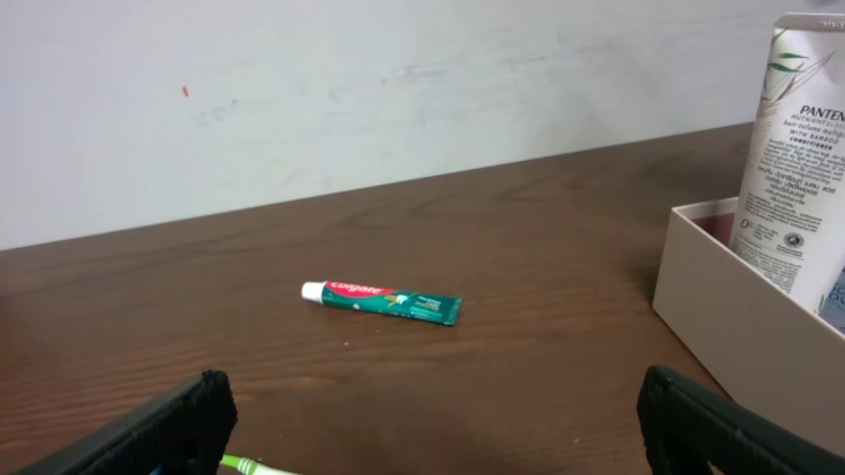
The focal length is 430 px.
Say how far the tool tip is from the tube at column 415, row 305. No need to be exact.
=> 11 in
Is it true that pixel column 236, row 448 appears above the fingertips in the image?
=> no
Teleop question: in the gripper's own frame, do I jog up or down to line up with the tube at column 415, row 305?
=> down
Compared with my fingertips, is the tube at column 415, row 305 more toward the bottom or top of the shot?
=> top
